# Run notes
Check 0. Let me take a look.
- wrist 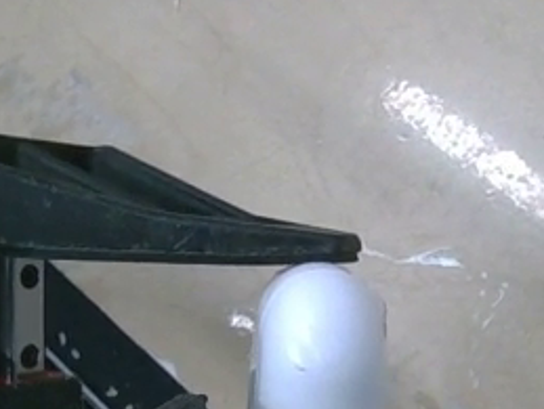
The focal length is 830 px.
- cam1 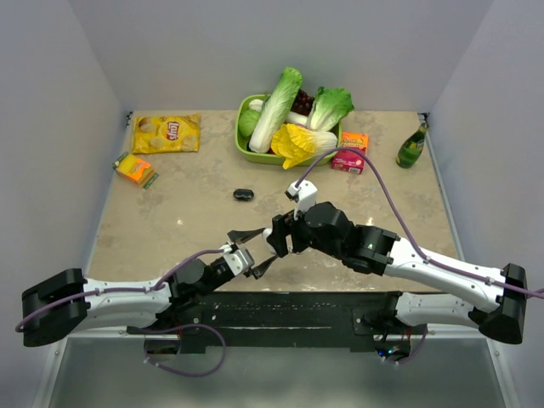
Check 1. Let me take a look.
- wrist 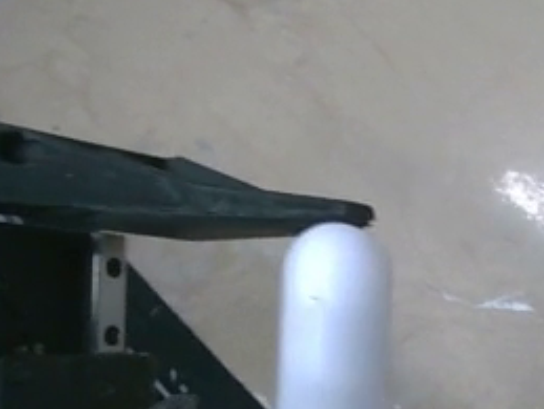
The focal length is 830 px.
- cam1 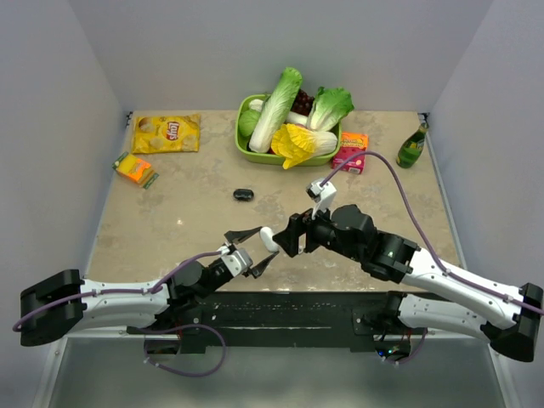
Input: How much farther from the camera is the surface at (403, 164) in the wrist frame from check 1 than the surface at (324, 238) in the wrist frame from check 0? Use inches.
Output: 10.4 in
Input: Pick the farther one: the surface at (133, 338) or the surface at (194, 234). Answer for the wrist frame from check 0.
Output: the surface at (133, 338)
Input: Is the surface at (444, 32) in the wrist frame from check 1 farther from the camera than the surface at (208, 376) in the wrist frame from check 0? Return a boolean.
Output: true
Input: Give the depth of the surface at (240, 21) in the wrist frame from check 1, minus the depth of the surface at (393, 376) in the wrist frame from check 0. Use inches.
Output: 7.2 in
